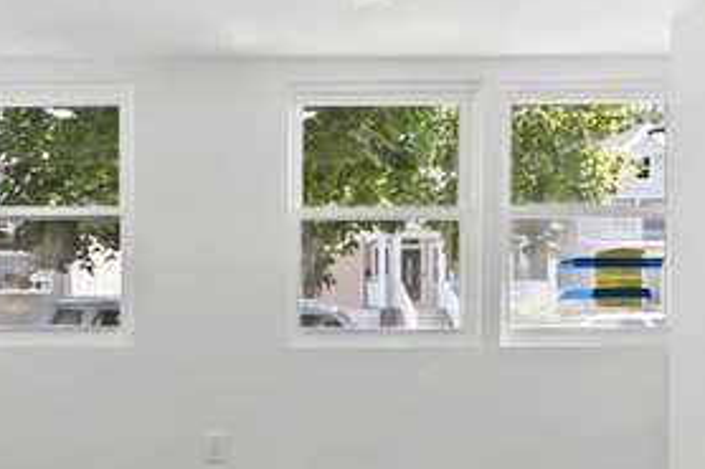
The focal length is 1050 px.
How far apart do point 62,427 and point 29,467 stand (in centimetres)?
24

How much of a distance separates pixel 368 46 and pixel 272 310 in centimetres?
124

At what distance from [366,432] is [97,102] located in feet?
6.45

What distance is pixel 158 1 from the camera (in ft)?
12.6

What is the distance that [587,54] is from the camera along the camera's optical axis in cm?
504

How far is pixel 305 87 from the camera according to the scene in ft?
16.2

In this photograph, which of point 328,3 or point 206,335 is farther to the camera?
point 206,335

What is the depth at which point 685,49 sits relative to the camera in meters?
4.42

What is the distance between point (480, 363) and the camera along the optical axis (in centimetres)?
493

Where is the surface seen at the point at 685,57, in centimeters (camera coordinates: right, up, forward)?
(129, 68, 442)

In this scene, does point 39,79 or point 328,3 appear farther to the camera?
point 39,79

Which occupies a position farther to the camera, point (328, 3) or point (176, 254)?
point (176, 254)

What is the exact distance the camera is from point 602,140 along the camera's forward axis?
17.0ft

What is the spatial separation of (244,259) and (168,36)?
1.06 m

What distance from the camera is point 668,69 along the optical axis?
515 cm

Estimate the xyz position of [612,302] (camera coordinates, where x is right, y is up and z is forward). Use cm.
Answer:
(120, -33, 513)

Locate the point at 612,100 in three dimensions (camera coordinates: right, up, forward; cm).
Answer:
(119, 61, 518)

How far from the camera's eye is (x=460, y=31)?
14.7 ft

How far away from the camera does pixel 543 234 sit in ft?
16.8

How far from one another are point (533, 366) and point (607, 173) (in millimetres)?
975

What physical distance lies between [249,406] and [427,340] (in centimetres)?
88
